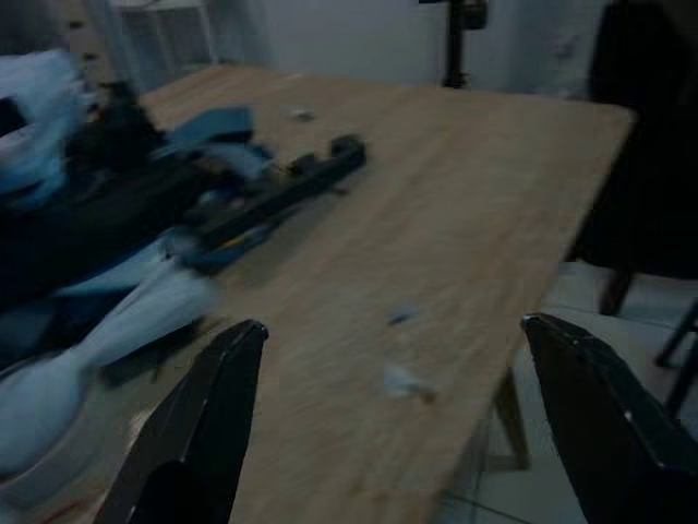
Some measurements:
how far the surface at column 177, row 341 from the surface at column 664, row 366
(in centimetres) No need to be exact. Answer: around 107 centimeters
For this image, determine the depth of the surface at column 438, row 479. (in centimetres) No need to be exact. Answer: around 21 centimeters
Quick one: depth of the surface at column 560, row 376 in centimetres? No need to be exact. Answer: around 9 centimeters
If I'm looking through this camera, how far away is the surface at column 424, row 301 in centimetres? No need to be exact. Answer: around 30 centimeters
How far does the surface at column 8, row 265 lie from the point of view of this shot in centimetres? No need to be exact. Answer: around 28 centimeters
